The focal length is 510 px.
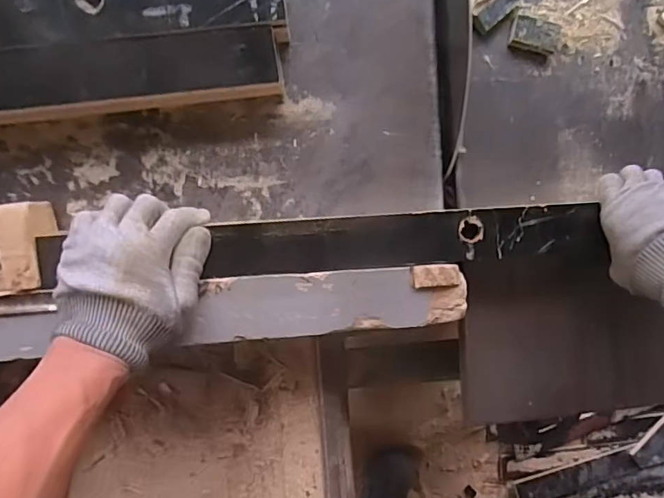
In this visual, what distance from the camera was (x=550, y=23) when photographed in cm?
50.0

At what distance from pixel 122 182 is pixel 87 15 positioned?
0.474 feet

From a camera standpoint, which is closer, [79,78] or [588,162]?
[79,78]

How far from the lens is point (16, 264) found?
0.449 metres

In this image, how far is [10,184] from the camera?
502mm

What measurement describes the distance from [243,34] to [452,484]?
1.275 m

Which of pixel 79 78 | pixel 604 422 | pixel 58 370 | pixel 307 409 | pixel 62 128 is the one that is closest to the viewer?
pixel 58 370

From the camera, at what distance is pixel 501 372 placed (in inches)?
21.17

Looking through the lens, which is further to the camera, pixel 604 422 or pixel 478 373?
pixel 604 422

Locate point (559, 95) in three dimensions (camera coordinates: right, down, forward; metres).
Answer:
(0.238, -0.160, 0.519)

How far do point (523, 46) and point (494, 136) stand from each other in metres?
0.092

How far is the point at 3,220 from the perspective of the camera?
0.448 m

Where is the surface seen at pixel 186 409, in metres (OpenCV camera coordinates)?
(-0.167, 0.187, 0.599)

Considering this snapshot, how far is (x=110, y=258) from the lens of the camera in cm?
40.5

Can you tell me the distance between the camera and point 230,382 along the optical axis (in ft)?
1.929

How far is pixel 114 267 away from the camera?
404 mm

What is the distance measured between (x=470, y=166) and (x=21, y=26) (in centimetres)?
42.0

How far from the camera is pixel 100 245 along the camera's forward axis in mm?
411

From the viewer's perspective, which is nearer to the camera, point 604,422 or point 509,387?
point 509,387

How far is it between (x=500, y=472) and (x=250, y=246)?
1.181m

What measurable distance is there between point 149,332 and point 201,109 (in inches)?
8.61

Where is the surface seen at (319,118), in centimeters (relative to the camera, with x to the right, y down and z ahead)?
(-1.1, -12.7, 50.3)

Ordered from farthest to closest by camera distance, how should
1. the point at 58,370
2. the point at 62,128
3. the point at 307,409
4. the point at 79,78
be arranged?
1. the point at 307,409
2. the point at 62,128
3. the point at 79,78
4. the point at 58,370
